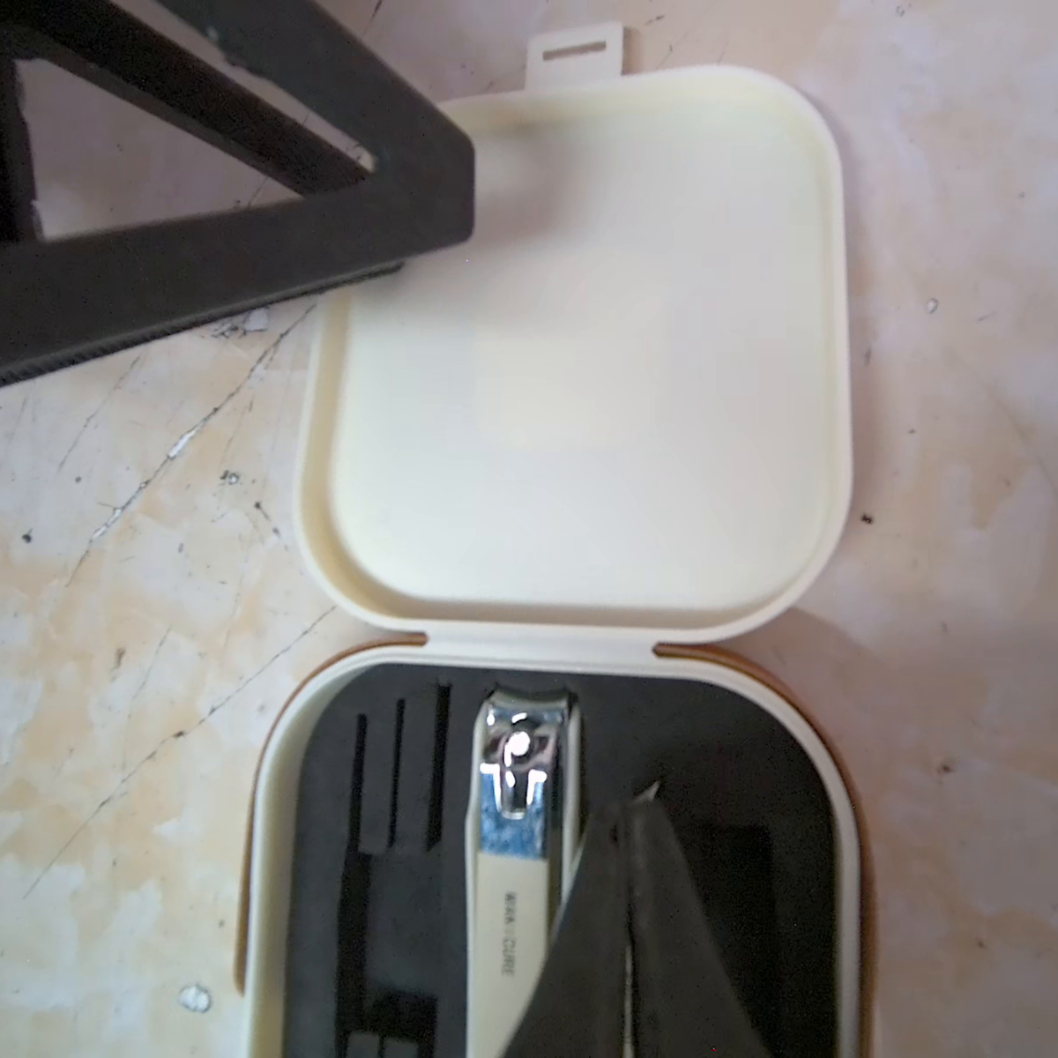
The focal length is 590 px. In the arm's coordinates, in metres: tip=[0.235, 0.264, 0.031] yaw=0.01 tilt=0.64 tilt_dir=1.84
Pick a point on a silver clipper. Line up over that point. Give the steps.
Silver clipper: at (522, 825)
Where the gripper would land: (643, 815)
Error right in the picture ≈ -0.018 m
Error up in the picture ≈ 0.003 m
Picture right, in the arm's axes = (cos(yaw), sin(yaw)) = (cos(0.01), sin(0.01)) = (1.000, 0.010)
Picture up, in the arm's axes = (-sin(yaw), cos(yaw)) = (-0.010, 1.000)
Move = error right × picture right + error up × picture up = -0.018 × (1.000, 0.010) + 0.003 × (-0.010, 1.000) = (-0.018, 0.003) m
Target = tip + move = (0.235, 0.264) + (-0.018, 0.003) = (0.217, 0.267) m
Length of the move = √((-0.018)² + 0.003²) = 0.018 m
Lined up before moving (within 0.02 m)? 0.018 < 0.02, so yes
